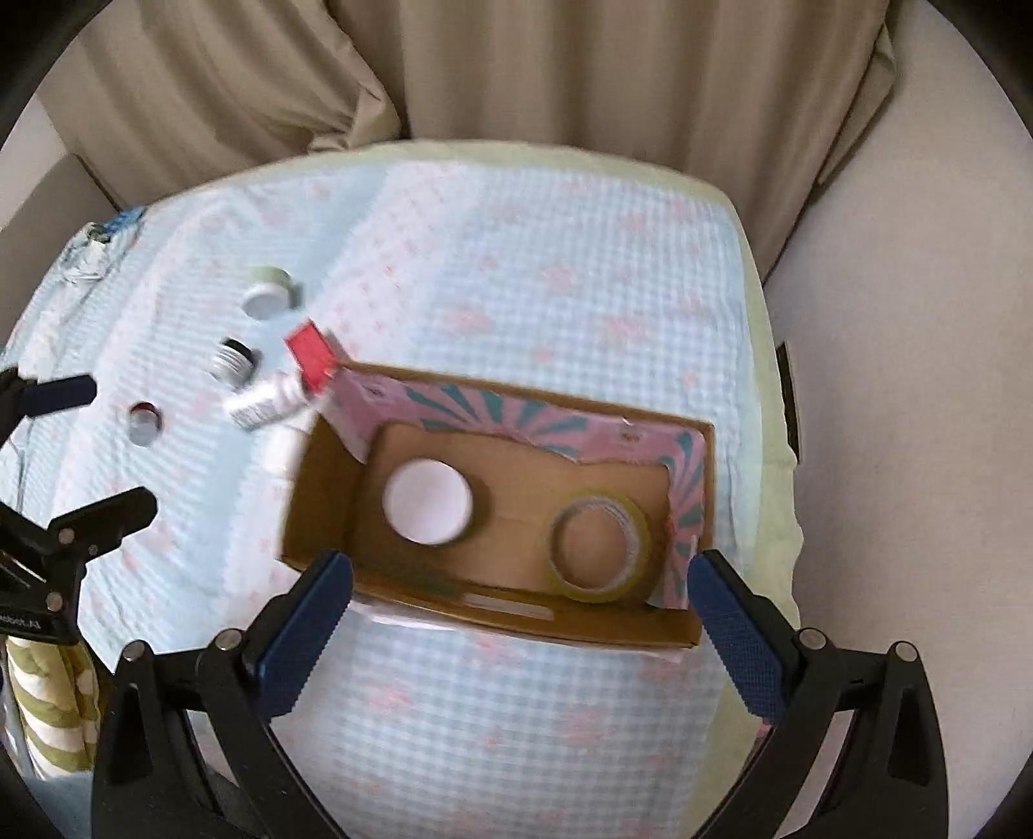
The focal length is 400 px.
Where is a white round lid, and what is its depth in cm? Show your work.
Position in the image: (428, 501)
Edge pixels: (410, 541), (444, 464)
Size in pixels = √((444 - 410)² + (541 - 464)²) = 84 px
Physical size ≈ 6.6 cm
Depth = focal length · physical size / size in pixels = 400 · 6.6 / 84 = 31.4 cm
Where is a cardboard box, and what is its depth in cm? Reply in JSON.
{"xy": [491, 607], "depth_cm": 25.3}
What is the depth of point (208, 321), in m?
0.447
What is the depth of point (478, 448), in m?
0.366
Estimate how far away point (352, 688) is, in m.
0.292
